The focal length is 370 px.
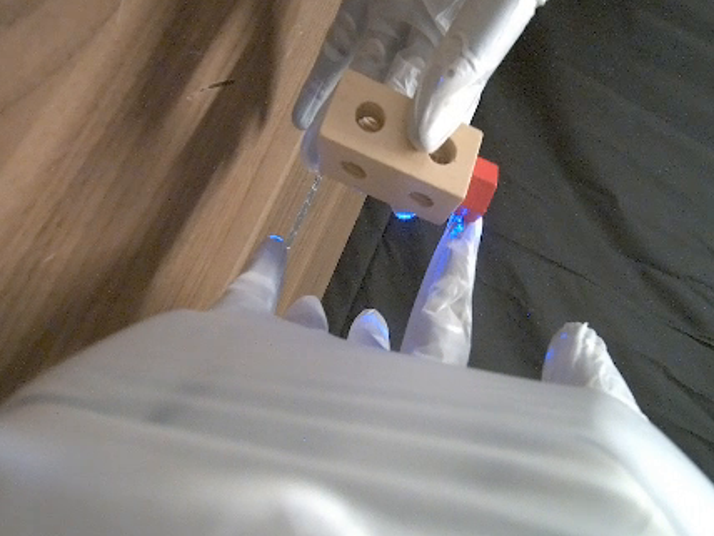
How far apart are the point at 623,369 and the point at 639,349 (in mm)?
49

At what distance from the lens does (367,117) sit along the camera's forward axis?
0.457 feet

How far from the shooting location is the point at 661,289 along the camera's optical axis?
64.3 cm

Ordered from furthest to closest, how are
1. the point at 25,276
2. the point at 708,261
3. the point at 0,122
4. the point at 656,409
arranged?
the point at 708,261, the point at 656,409, the point at 25,276, the point at 0,122

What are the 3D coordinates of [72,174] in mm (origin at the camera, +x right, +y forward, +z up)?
(-108, 156, 33)

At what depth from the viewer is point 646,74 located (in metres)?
0.751

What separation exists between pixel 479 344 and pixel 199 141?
21.38 inches

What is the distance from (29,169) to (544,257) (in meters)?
0.696

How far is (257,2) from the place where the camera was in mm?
218

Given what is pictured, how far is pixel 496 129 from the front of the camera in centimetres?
72.5

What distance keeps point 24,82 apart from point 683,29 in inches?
45.28

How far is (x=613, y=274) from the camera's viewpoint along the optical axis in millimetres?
651

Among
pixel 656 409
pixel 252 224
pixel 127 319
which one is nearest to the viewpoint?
pixel 127 319

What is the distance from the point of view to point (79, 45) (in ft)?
0.464

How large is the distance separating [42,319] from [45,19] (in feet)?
0.343

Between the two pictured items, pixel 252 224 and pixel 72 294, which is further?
pixel 252 224

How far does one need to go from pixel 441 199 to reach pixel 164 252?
0.165m

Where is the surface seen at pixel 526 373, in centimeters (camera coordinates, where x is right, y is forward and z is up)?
(29.6, 61.3, -16.9)

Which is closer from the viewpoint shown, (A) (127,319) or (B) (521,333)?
(A) (127,319)

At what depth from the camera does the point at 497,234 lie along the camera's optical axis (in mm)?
672

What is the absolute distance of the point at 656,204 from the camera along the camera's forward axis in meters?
0.683

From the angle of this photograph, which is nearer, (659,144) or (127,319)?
(127,319)

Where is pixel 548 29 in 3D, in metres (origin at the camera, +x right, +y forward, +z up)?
(0.417, 0.778, 0.479)
